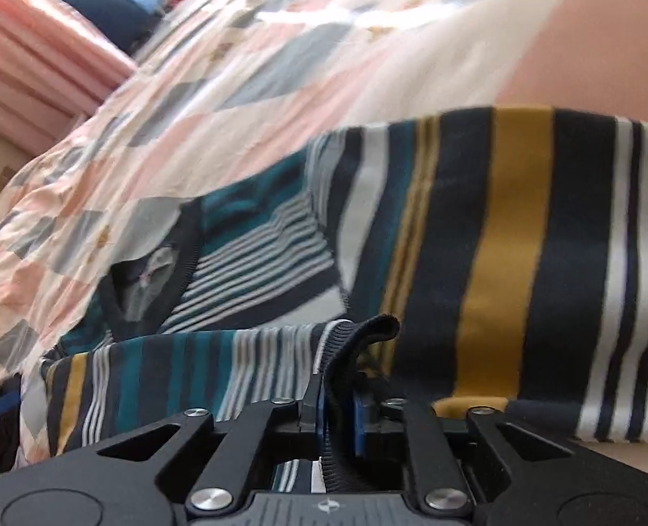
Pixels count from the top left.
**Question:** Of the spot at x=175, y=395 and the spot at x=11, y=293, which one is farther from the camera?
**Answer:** spot at x=11, y=293

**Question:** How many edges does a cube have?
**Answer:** 12 edges

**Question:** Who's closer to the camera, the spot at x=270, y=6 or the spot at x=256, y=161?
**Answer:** spot at x=256, y=161

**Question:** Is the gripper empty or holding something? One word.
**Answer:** Holding

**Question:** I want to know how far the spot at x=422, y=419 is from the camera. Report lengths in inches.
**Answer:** 3.3

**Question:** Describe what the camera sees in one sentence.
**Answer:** A black two-jaw gripper holds part of a striped teal, navy, mustard and white garment lying on a checked pink, grey and cream cloth.

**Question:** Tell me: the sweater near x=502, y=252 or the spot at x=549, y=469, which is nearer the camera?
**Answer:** spot at x=549, y=469

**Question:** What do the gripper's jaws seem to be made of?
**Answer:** They look like black plastic with metal screws.

